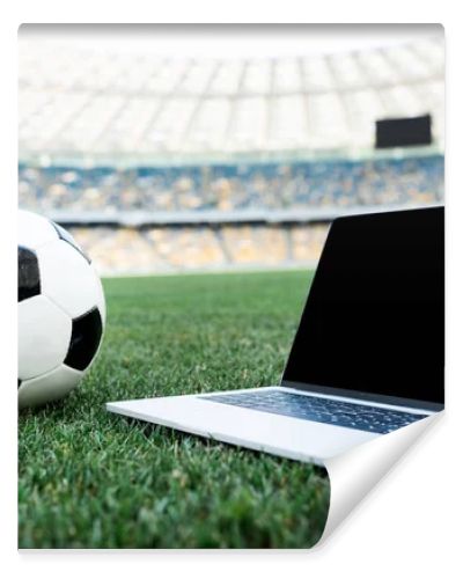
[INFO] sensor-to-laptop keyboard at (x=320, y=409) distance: 116.2 cm
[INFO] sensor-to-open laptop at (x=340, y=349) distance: 120.8 cm
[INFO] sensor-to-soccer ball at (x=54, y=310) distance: 118.8 cm
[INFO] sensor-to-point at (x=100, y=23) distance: 112.5 cm
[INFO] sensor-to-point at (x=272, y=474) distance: 110.9 cm
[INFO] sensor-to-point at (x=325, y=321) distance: 121.9 cm
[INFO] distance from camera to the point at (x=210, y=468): 111.8 cm
